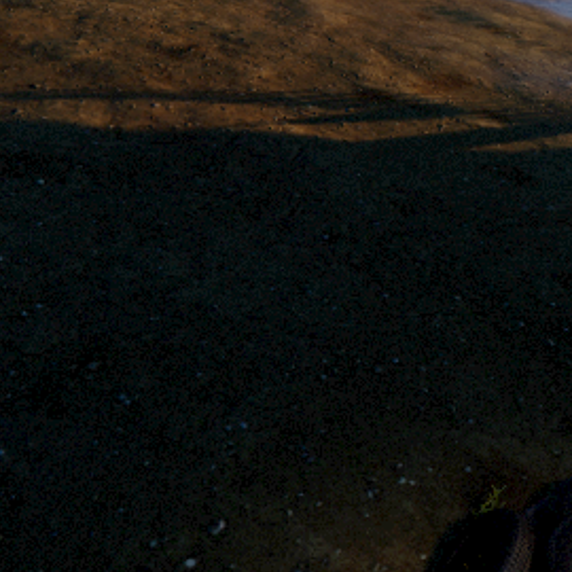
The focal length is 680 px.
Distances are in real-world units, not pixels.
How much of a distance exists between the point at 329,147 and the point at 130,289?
3.54 meters

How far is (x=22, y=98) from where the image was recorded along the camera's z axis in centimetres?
906

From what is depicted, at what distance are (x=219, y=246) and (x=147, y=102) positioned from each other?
348 centimetres

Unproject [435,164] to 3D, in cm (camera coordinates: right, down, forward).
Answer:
(193, -157, 838)

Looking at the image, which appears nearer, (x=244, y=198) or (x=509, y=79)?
(x=244, y=198)

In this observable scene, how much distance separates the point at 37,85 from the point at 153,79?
1468 millimetres

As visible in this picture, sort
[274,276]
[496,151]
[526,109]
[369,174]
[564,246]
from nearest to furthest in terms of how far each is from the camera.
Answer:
[274,276] → [564,246] → [369,174] → [496,151] → [526,109]

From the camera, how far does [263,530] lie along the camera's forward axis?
13.5 ft

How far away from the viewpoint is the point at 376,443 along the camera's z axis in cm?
467

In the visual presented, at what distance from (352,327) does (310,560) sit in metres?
2.15

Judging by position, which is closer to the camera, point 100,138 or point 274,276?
point 274,276

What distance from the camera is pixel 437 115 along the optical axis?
378 inches

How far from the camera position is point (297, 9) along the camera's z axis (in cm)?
1336

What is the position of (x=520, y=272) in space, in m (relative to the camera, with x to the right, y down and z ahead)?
(2.36, -0.15, 6.49)

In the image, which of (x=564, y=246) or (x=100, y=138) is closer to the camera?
(x=564, y=246)

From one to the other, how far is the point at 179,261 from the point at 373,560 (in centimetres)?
336

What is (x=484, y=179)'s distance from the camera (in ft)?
26.6

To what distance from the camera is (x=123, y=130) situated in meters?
8.53

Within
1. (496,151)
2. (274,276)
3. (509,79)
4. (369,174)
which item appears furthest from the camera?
(509,79)

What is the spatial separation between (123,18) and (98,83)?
283 cm

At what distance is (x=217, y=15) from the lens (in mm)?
12444

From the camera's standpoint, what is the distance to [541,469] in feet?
14.5

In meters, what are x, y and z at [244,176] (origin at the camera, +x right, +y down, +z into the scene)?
(-0.41, -1.25, 7.79)
